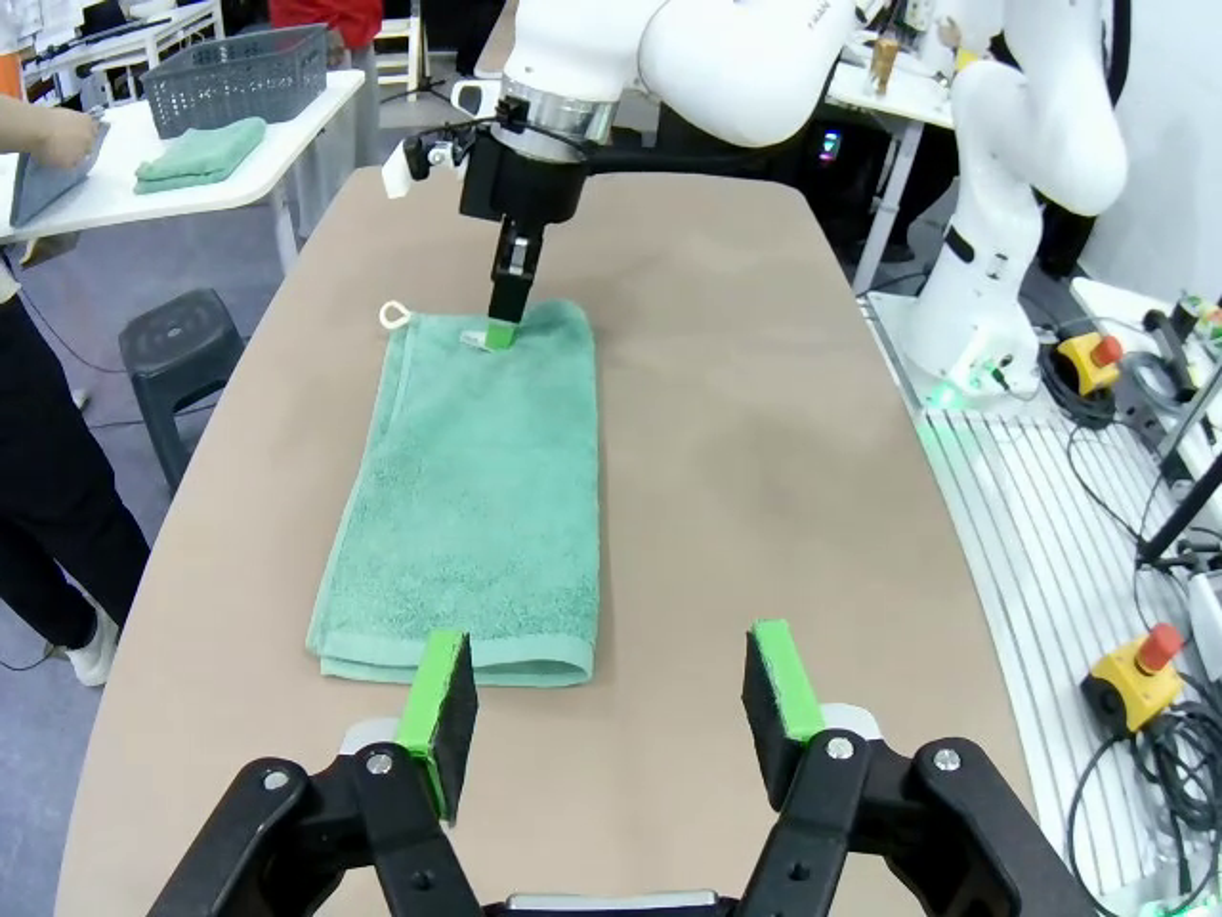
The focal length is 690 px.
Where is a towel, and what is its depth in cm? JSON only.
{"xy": [468, 526], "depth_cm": 46.2}
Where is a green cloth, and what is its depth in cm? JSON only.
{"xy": [201, 157], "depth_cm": 79.5}
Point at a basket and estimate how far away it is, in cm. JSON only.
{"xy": [264, 75], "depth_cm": 92.0}
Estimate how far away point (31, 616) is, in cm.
97.0
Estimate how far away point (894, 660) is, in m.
0.416
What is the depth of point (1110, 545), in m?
0.680
